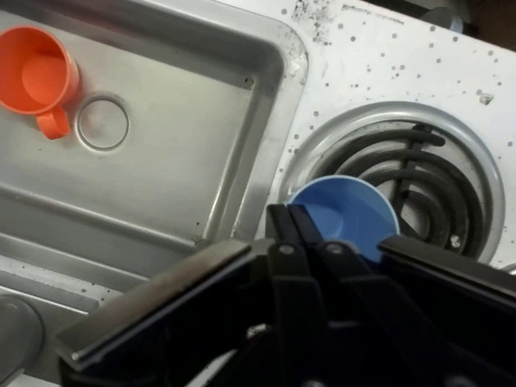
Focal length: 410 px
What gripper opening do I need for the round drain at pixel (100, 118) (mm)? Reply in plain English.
In reality, the round drain at pixel (100, 118) is 42 millimetres wide.

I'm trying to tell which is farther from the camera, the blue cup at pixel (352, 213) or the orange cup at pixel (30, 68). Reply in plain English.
Seen from the camera, of the blue cup at pixel (352, 213) and the orange cup at pixel (30, 68) the further one is the orange cup.

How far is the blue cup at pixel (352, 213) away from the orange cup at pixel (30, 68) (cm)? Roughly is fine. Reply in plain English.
A string stretched from the blue cup at pixel (352, 213) to the orange cup at pixel (30, 68) would measure 26 centimetres.

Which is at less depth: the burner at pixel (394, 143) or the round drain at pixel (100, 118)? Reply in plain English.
Weighing the burner at pixel (394, 143) against the round drain at pixel (100, 118) for camera distance, the nearer is the burner.

